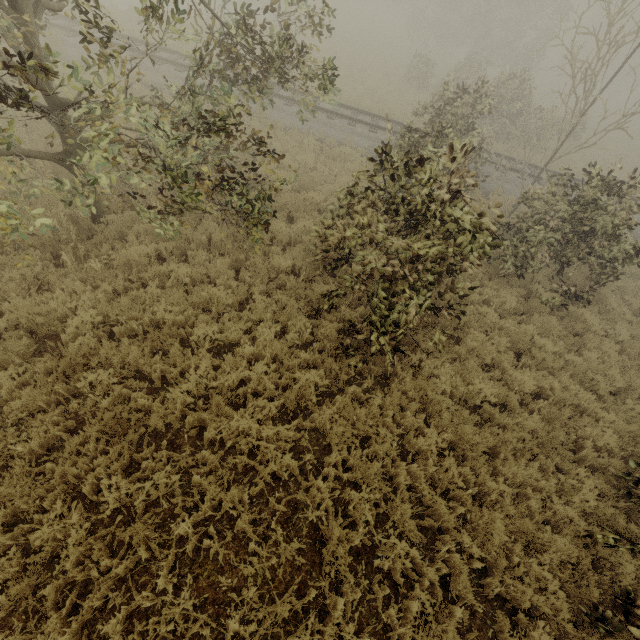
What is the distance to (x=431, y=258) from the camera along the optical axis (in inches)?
205

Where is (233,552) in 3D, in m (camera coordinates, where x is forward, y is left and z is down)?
(4.29, 1.16, 3.11)

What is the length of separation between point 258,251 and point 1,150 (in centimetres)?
434

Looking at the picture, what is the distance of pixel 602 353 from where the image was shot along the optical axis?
852 cm

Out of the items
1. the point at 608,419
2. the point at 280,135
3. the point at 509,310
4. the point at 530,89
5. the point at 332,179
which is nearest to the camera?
the point at 608,419

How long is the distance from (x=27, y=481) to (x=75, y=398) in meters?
1.23

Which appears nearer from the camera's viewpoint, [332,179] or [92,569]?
[92,569]

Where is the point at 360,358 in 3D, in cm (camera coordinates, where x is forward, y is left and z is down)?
(669, -85, 80)

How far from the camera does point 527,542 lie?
4730 millimetres

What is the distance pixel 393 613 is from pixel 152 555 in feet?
10.4

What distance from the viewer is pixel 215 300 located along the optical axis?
6.39 metres

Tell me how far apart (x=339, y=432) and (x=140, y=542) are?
9.81 feet

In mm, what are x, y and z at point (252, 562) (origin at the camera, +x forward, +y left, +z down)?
(4262, 899, 3230)

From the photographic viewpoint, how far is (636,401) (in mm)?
6883

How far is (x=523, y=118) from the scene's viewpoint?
17.5 meters

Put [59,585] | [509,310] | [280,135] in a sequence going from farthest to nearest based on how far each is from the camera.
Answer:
[280,135], [509,310], [59,585]

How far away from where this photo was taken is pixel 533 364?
7469 mm

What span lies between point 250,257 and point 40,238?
427 cm

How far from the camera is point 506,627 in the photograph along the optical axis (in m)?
4.21

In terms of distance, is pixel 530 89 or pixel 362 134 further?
pixel 530 89

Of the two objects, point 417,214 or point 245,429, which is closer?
point 245,429
